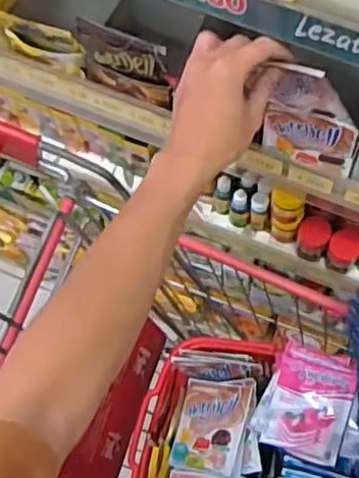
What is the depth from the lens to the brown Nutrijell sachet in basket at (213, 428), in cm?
79.5
